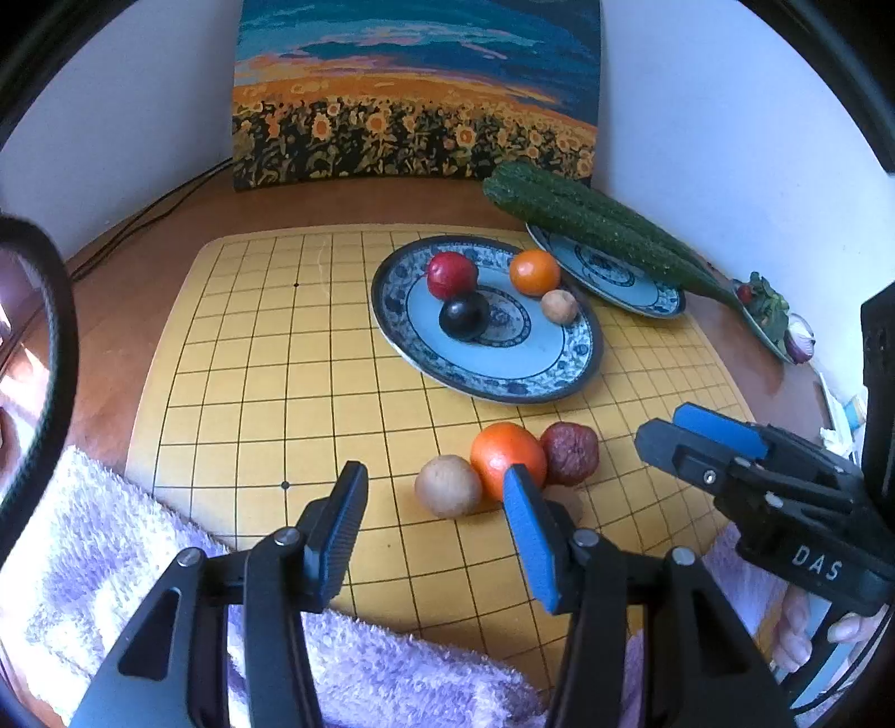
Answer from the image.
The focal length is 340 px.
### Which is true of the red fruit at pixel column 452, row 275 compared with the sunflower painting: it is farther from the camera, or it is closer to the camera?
closer

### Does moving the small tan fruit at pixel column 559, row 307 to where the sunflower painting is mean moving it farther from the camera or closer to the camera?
farther

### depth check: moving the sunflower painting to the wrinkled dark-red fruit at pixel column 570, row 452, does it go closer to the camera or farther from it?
closer

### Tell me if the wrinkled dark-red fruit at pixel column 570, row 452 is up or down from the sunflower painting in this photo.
down

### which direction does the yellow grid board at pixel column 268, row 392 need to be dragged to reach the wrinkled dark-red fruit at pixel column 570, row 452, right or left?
right

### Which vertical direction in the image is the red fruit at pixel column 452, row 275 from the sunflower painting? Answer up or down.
down

